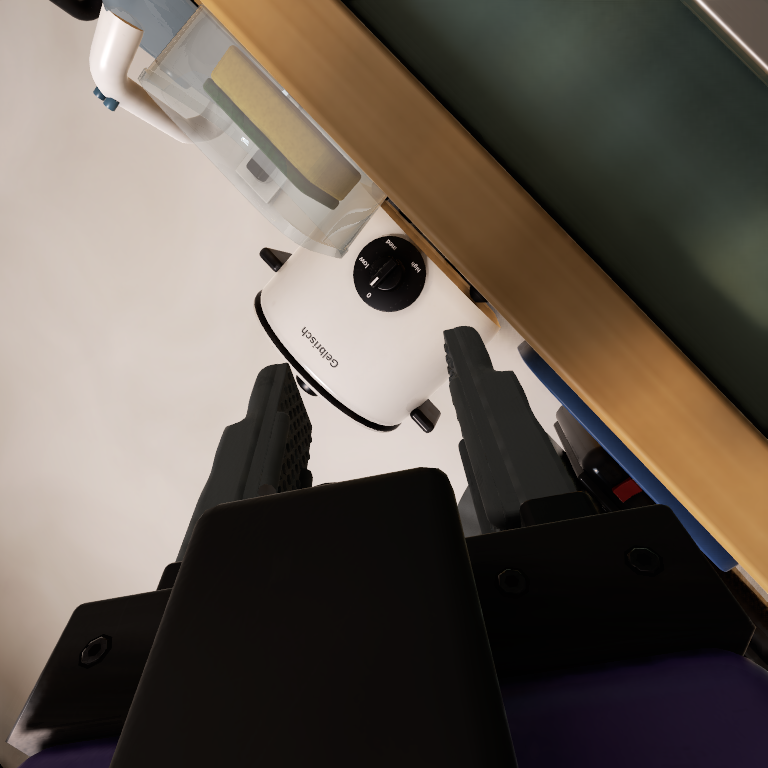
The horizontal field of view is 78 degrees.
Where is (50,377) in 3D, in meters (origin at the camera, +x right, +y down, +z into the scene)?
(-0.711, -0.014, 1.006)

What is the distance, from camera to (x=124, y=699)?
6.2 centimetres

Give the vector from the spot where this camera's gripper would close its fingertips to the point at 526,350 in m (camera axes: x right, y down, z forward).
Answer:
(0.085, -0.018, 0.111)

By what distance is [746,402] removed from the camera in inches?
8.14

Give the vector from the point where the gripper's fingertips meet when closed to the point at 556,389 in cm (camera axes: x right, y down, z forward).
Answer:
(9.0, 0.4, 7.8)

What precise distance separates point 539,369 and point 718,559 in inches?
4.99

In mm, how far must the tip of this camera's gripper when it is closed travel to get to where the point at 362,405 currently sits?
350

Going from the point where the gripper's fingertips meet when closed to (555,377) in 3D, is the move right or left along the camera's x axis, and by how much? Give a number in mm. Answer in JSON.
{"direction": "right", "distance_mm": 90}

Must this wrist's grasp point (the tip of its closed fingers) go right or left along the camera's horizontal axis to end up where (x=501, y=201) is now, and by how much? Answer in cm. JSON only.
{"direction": "right", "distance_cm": 5.0}

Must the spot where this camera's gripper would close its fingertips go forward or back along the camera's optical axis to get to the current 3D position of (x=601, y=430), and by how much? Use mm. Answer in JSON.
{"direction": "forward", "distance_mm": 74}

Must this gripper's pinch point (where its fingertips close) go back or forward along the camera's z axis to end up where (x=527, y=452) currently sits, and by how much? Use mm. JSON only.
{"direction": "back", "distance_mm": 61}

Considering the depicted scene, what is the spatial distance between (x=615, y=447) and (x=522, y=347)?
0.283ft

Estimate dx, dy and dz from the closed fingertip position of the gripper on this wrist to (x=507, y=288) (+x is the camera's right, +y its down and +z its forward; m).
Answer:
(0.054, -0.038, 0.035)

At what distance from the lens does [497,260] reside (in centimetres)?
19.2

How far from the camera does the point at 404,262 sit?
0.450 m

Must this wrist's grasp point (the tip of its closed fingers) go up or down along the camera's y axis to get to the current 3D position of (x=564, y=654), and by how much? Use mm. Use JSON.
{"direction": "down", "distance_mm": 33}

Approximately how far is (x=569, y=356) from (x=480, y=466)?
0.112 m

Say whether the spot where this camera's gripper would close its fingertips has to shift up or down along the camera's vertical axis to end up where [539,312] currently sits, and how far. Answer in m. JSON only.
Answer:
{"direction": "up", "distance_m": 0.028}

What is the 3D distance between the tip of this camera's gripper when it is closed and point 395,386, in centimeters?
34.4

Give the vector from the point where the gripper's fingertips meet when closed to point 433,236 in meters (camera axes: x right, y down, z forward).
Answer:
(0.024, -0.060, 0.038)
